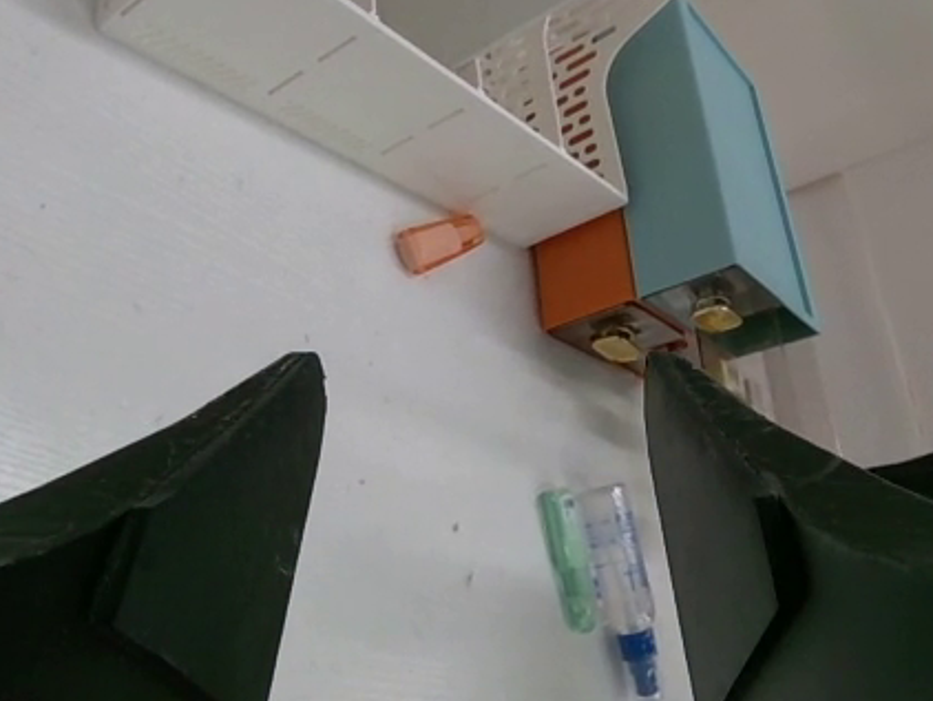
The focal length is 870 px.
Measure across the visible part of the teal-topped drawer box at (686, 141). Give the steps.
Actual span ≈ 25.1 cm
Opposite edges: (656, 19), (740, 354)
Span in pixels = √((740 − 656)² + (354 − 19)²) = 345 px
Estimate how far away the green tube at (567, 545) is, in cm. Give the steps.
Actual span ≈ 8.4 cm
Opposite edges: (555, 490), (586, 631)
Span in pixels = √((586 − 555)² + (631 − 490)²) = 144 px
Depth = focal length × actual span / span in pixels = 870 × 8.4 / 144 = 50.8 cm
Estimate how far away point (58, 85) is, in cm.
34.6
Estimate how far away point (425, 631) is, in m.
0.41
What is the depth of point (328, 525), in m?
0.39
